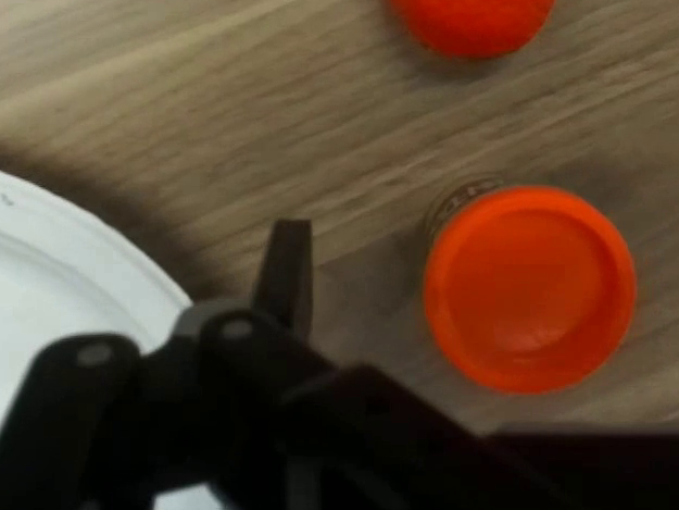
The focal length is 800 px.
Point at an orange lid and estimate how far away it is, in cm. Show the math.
Pixel: (530, 265)
Edges: (425, 289), (635, 289)
Apparent size = 635 - 425 = 210 px
Actual size ≈ 5.1 cm
Distance from the camera = focal length · actual size / apparent size = 800 · 5.1 / 210 = 19.4 cm
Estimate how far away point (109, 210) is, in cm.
23.5
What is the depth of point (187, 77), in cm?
23.1
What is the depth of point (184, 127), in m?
0.233
